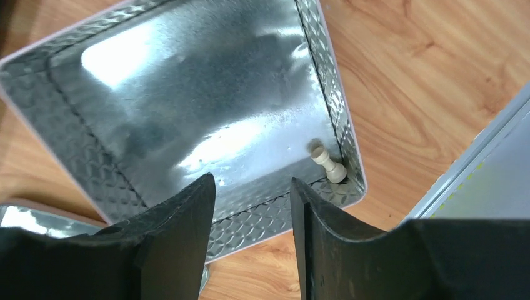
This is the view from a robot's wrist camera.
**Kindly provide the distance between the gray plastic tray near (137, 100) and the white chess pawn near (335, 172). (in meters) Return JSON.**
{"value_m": 0.164}

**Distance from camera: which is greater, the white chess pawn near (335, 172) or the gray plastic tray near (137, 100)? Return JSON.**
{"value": "white chess pawn"}

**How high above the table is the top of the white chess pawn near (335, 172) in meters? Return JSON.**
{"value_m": 0.018}

